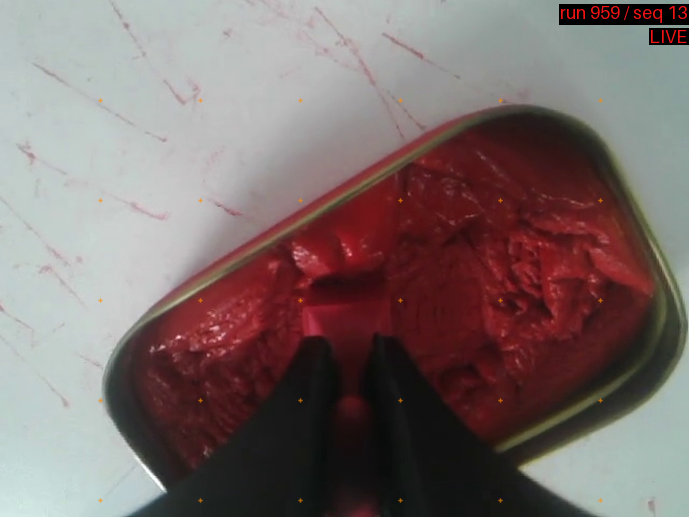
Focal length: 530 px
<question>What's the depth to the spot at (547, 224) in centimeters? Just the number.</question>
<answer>13.5</answer>
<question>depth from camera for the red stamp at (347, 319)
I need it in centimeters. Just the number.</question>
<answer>11.5</answer>
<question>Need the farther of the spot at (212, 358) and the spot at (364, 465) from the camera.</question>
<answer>spot at (212, 358)</answer>
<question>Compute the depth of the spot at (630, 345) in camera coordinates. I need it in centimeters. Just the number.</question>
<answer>13.8</answer>
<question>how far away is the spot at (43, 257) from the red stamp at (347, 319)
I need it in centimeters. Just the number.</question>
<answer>9.0</answer>
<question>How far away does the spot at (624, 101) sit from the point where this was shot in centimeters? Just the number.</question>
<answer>13.9</answer>
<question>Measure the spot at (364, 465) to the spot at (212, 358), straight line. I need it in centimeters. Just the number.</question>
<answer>5.3</answer>
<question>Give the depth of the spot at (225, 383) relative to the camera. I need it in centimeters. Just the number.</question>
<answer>14.2</answer>
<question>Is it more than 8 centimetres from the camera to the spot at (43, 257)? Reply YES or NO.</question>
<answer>YES.</answer>
